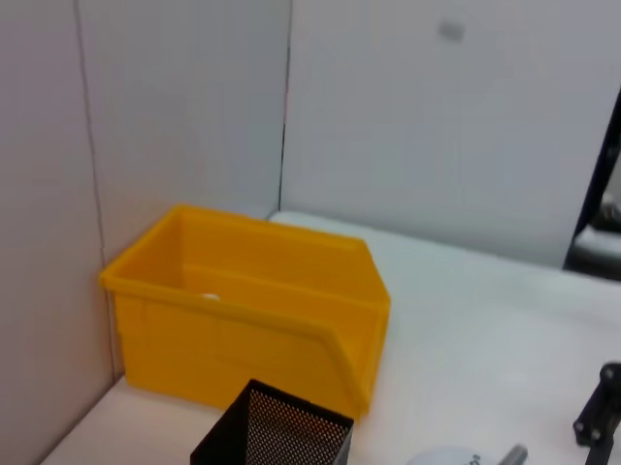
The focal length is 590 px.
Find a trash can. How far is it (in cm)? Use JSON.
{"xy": [243, 320], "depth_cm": 43.7}
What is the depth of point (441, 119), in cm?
75.7
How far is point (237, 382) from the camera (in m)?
0.475
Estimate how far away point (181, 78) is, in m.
0.523
